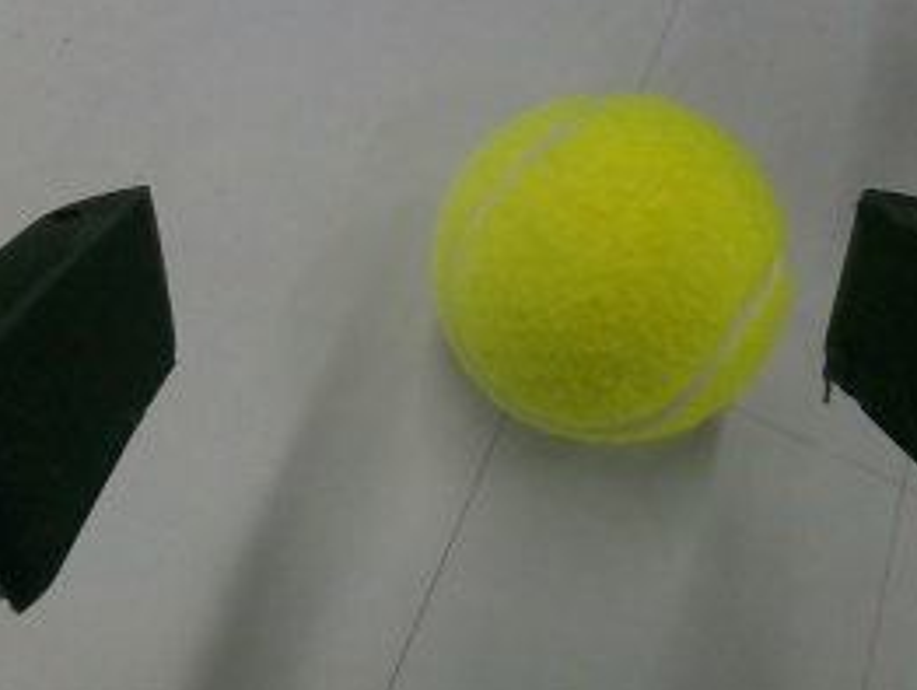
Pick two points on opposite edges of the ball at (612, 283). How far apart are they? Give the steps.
Physical size ~ 6.2 cm
Edge pixels: (612, 96), (612, 443)
Size in pixels = 443 - 96 = 347 px
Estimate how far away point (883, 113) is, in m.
0.22
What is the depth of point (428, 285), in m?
0.18
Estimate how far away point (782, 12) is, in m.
0.23
